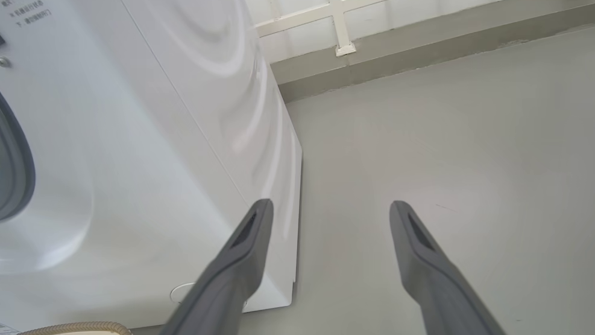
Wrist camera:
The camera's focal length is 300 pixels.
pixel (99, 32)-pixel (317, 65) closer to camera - pixel (99, 32)
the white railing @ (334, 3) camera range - 33.5 in
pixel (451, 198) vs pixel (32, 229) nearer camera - pixel (32, 229)
